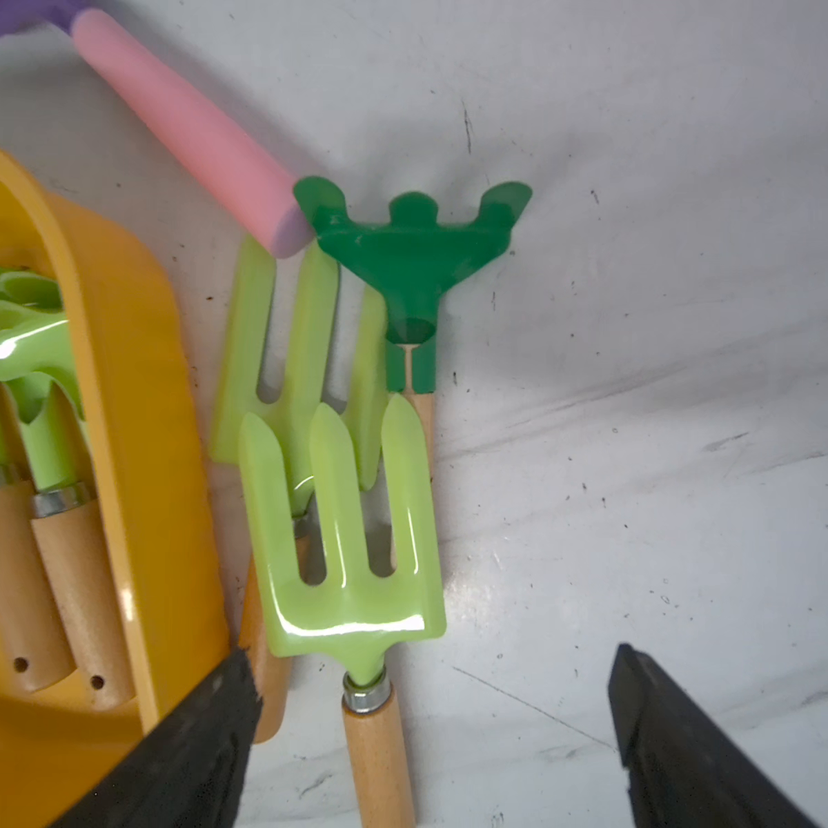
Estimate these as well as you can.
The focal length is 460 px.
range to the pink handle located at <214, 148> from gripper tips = 172 mm
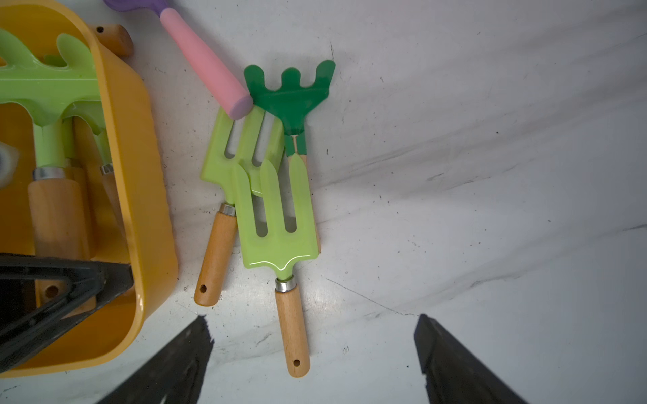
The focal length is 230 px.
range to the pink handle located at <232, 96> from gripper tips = 180 mm
